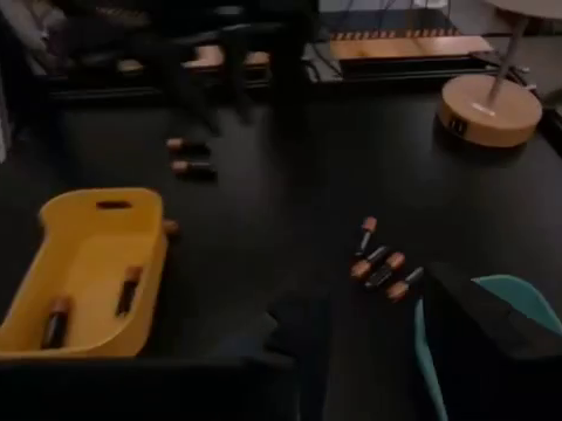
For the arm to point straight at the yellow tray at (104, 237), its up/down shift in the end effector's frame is 4 in down.
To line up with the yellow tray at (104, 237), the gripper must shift left.
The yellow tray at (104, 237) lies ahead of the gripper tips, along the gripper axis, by 10 in.
